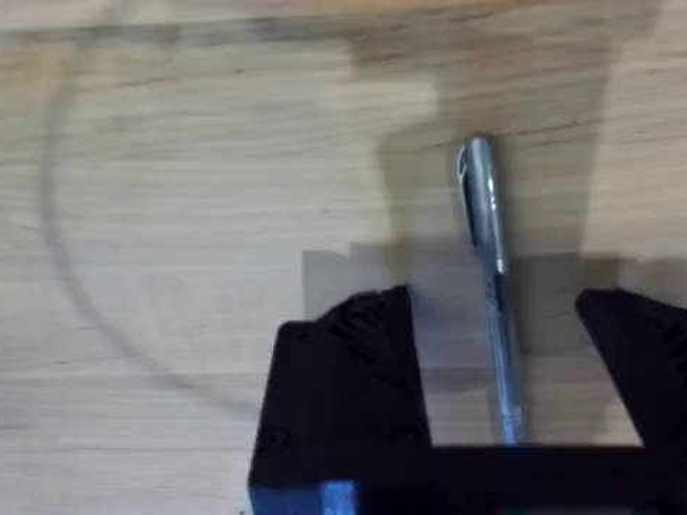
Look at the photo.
### For the log: distance between the point at 17,336 and the point at 138,345, in cm? Don't use digits.
Five centimetres

### The silver pen at 487,258 to the point at 13,232, how far, in cm? Don't use digits.
Eighteen centimetres

